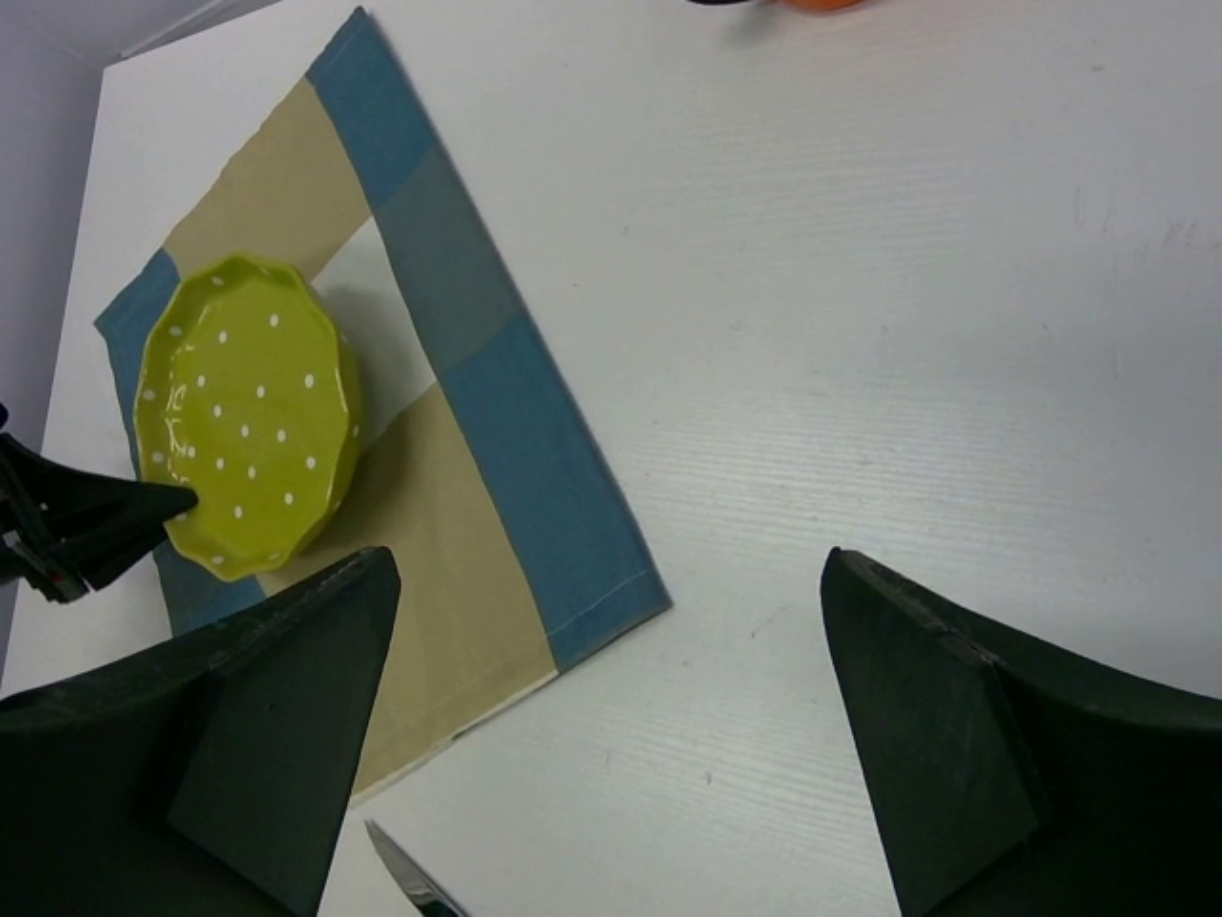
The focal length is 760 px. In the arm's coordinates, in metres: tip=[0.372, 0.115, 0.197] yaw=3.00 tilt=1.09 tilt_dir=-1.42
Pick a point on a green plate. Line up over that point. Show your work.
Green plate: pixel (249, 396)
Spot straight below the gripper: (843, 568)
Error right in the picture ≈ -0.344 m
Error up in the picture ≈ 0.109 m
Picture right, in the arm's axes = (cos(yaw), sin(yaw)) = (cos(3.00), sin(3.00)) = (-0.990, 0.141)
Picture up, in the arm's axes = (-sin(yaw), cos(yaw)) = (-0.141, -0.990)
Move = error right * picture right + error up * picture up = -0.344 * (-0.990, 0.141) + 0.109 * (-0.141, -0.990) = (0.325, -0.156) m
New position = tip + move = (0.372, 0.115) + (0.325, -0.156) = (0.697, -0.041) m
Length of the move = sqrt(0.325^2 + (-0.156)^2) = 0.361 m
Already lined up (within 0.02 m)? 0.361 >= 0.02, so no
